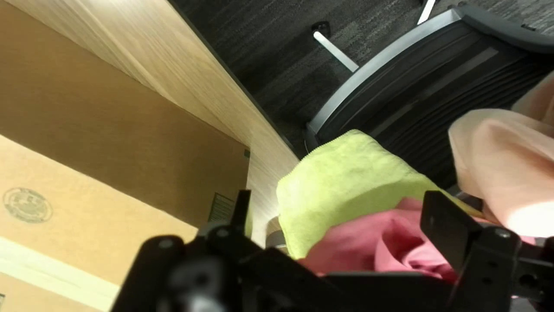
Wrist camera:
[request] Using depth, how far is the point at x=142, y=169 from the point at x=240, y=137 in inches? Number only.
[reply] 9.5
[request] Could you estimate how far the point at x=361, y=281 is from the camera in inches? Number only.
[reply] 3.6
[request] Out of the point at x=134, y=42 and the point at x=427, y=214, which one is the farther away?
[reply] point at x=134, y=42
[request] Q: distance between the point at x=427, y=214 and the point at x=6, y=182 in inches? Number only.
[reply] 16.0
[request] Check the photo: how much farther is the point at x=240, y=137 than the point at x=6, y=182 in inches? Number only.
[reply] 10.7
